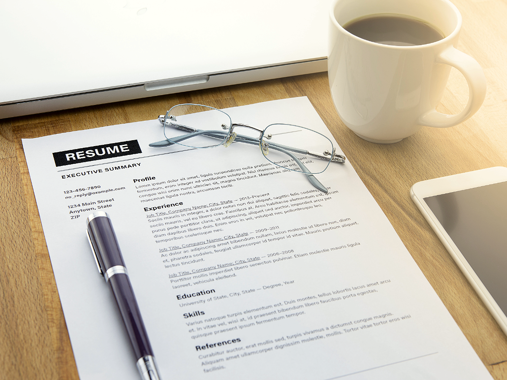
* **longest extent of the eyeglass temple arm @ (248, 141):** 12.9cm
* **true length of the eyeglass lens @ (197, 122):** 4.9cm
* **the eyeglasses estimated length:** 14.0cm
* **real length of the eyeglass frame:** 13.8cm
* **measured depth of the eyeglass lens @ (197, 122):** 48.8cm
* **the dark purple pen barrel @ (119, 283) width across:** 1.2cm
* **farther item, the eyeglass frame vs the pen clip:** The eyeglass frame
